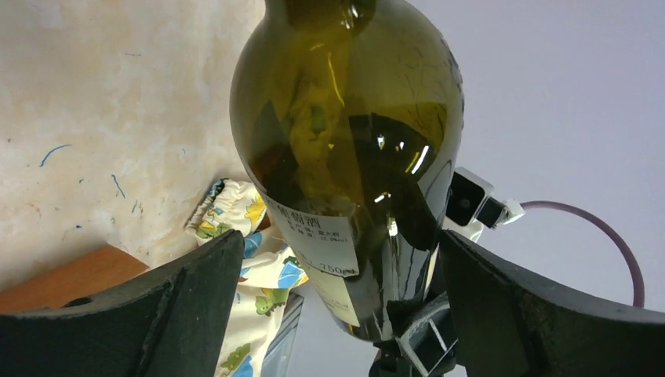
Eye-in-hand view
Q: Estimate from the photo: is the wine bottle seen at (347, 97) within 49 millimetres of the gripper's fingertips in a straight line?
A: Nope.
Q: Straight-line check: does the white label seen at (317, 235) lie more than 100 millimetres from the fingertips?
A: Nope.
